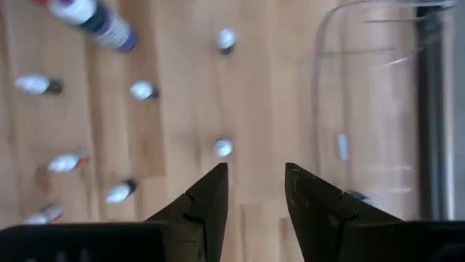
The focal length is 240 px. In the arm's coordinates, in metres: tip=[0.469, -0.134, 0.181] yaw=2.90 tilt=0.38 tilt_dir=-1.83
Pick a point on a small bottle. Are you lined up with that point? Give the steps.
Small bottle: pixel (34, 84)
Where the gripper would land: (243, 149)
Gap right in the image ≈ -0.222 m
Gap up in the image ≈ 0.070 m
Image right, in the arm's axes = (cos(yaw), sin(yaw)) = (cos(2.90), sin(2.90)) = (-0.971, 0.239)
Image up, in the arm's axes = (-sin(yaw), cos(yaw)) = (-0.239, -0.971)
Move = gap right × image right + gap up × image up = -0.222 × (-0.971, 0.239) + 0.070 × (-0.239, -0.971) = (0.199, -0.121) m
New position = tip + move = (0.469, -0.134) + (0.199, -0.121) = (0.668, -0.255) m
Length of the move = √(0.199² + (-0.121)²) = 0.233 m
Lined up (within 0.02 m)? 0.233 ≥ 0.02, so no
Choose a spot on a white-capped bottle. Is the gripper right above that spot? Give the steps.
White-capped bottle: pixel (120, 192)
Where the gripper would land: (243, 149)
Gap right in the image ≈ -0.135 m
Gap up in the image ≈ -0.046 m
Image right, in the arm's axes = (cos(yaw), sin(yaw)) = (cos(2.90), sin(2.90)) = (-0.971, 0.239)
Image up, in the arm's axes = (-sin(yaw), cos(yaw)) = (-0.239, -0.971)
Move = gap right × image right + gap up × image up = -0.135 × (-0.971, 0.239) + (-0.046) × (-0.239, -0.971) = (0.142, 0.012) m
New position = tip + move = (0.469, -0.134) + (0.142, 0.012) = (0.611, -0.122) m
Length of the move = √(0.142² + 0.012²) = 0.143 m
Lined up (within 0.02 m)? 0.143 ≥ 0.02, so no
